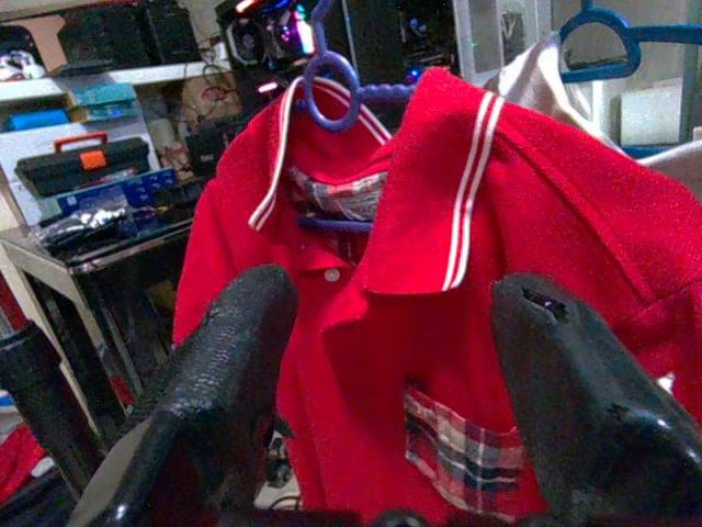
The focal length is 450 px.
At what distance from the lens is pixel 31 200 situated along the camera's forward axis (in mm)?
1010

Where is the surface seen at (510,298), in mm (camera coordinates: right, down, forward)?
(33, 7, 91)

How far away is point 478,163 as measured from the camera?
198 mm

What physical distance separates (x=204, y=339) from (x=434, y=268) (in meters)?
0.15

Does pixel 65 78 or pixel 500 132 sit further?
pixel 65 78

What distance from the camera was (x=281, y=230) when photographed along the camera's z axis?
0.31 metres

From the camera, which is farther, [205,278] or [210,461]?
[205,278]

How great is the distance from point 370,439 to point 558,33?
0.990ft

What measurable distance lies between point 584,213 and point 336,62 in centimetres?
15.7

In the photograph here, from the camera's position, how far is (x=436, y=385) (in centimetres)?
27.8

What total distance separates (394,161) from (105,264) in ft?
1.89

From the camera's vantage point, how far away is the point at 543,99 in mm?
268

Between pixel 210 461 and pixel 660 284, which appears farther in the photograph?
pixel 660 284

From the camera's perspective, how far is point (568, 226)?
0.606 ft

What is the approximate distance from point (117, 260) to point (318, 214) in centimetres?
48.0

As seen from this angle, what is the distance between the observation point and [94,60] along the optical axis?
1003 millimetres

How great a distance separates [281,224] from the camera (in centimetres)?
30.6

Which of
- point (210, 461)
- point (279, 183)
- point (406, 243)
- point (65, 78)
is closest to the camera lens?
point (210, 461)

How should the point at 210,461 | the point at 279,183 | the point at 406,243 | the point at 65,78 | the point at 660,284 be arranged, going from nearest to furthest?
the point at 210,461, the point at 660,284, the point at 406,243, the point at 279,183, the point at 65,78

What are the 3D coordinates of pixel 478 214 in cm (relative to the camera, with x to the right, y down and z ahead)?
(5.9, -2.3, 20.7)

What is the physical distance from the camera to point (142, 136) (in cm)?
114.0

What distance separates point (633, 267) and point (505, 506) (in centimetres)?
18.6

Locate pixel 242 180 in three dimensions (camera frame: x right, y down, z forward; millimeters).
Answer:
(-73, -55, 298)
